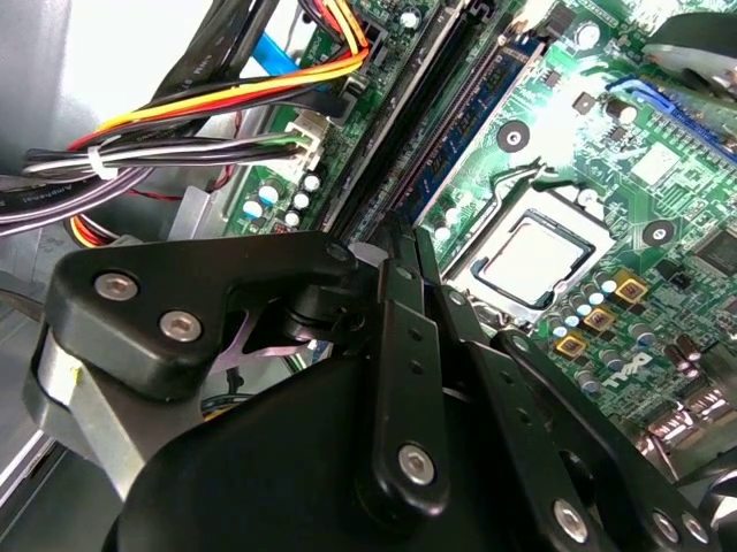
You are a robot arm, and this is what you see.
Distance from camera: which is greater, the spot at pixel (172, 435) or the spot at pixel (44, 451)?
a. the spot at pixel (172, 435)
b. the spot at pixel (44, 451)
b. the spot at pixel (44, 451)
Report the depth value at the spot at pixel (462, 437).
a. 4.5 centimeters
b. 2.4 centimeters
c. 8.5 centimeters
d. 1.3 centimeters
c. 8.5 centimeters
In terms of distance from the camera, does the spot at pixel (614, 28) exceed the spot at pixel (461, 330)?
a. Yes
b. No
a. Yes
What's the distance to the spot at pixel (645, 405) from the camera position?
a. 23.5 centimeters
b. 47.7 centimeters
a. 23.5 centimeters
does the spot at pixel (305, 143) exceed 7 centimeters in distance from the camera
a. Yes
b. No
a. Yes
